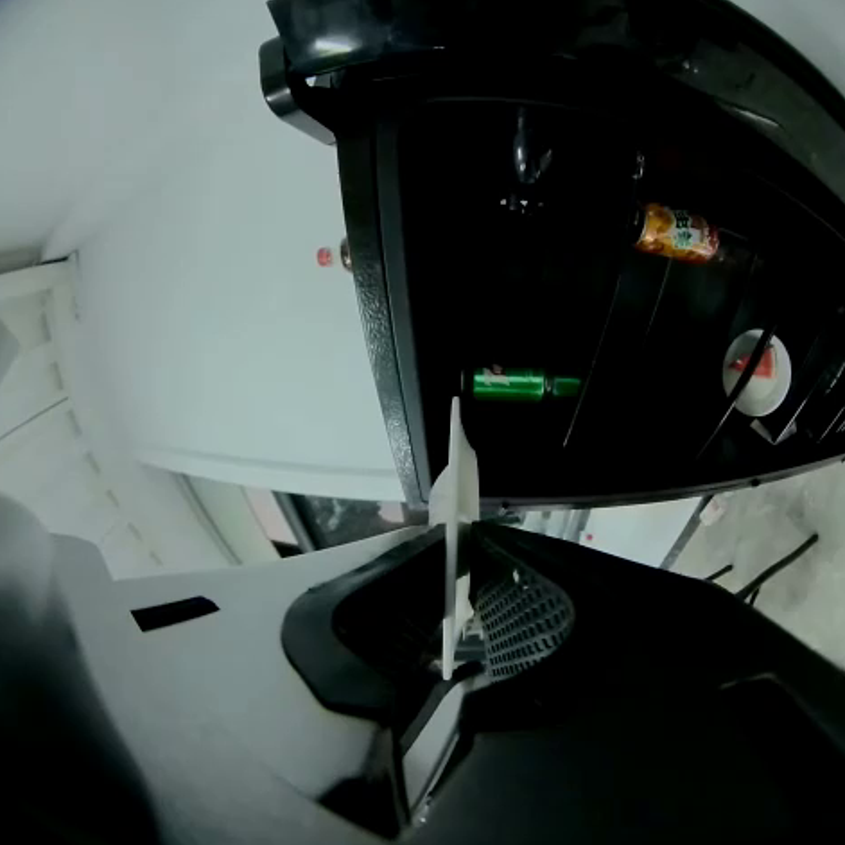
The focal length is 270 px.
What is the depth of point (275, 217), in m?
0.400
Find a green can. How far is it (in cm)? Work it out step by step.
Pixel: (513, 384)
Edge pixels: (472, 383), (580, 383)
Size in pixels = 580 - 472 = 108 px
True size ≈ 14.7 cm
Depth = focal length × true size / size in pixels = 270 × 14.7 / 108 = 36.8 cm
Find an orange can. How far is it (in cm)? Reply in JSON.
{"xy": [677, 235], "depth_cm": 22.9}
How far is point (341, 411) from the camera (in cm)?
63.2
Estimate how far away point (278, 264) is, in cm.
45.3
